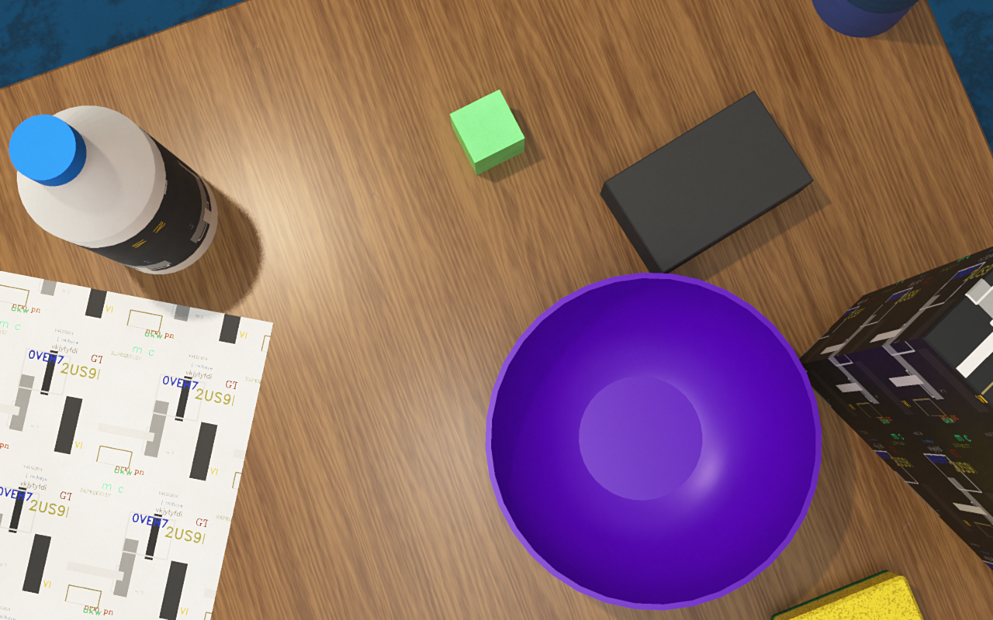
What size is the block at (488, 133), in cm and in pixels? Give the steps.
Real size ≈ 3.8 cm
Edges: (473, 102), (502, 161)
Size in the image = √((502 - 473)² + (161 - 102)²) = 66 px
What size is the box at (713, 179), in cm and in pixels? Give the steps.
Real size ≈ 10.4 cm
Edges: (625, 234), (784, 136)
Size in the image = √((784 - 625)² + (234 - 136)²) = 187 px
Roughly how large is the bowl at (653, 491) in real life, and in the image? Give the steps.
Real size ≈ 17.6 cm
Edges: (653, 273), (653, 609)
Size in the image = 609 - 273 = 336 px
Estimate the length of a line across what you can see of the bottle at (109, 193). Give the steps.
Real size ≈ 6.5 cm
Edges: (86, 248), (138, 126)
Size in the image = √((138 - 86)² + (248 - 126)²) = 133 px
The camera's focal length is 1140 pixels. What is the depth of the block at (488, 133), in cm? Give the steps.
Depth = focal length × real size / size in the image = 1140 × 3.8 / 66 = 65.6 cm
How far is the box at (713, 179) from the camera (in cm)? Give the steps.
Depth = focal length × real size / size in the image = 1140 × 10.4 / 187 = 63.4 cm
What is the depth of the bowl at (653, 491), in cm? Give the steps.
Depth = focal length × real size / size in the image = 1140 × 17.6 / 336 = 59.7 cm
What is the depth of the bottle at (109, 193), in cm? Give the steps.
Depth = focal length × real size / size in the image = 1140 × 6.5 / 133 = 55.7 cm
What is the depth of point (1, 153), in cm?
68.5
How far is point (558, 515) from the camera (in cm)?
63.8
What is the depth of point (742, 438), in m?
0.648
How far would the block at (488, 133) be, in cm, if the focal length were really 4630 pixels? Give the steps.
Depth = focal length × real size / size in the image = 4630 × 3.8 / 66 = 266.6 cm
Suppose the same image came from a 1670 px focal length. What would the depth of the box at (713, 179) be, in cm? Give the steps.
Depth = focal length × real size / size in the image = 1670 × 10.4 / 187 = 92.9 cm
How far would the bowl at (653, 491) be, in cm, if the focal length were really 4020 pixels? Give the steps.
Depth = focal length × real size / size in the image = 4020 × 17.6 / 336 = 210.6 cm
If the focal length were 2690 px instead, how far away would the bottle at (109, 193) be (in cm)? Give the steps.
Depth = focal length × real size / size in the image = 2690 × 6.5 / 133 = 131.5 cm
